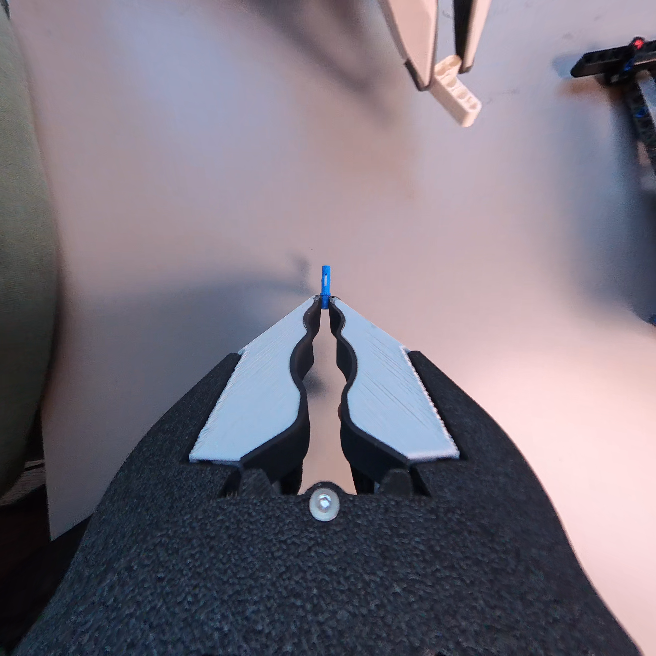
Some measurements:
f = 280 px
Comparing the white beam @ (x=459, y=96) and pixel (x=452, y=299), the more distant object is pixel (x=452, y=299).
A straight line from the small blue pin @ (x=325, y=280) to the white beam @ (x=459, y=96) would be 10.7 cm long.
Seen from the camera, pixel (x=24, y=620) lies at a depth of 14.4 cm.
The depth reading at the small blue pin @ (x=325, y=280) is 14.7 cm.
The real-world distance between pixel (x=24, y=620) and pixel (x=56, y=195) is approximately 23.4 cm.
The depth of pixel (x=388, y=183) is 16.6 cm.
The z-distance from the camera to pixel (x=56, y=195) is 16.6 cm.
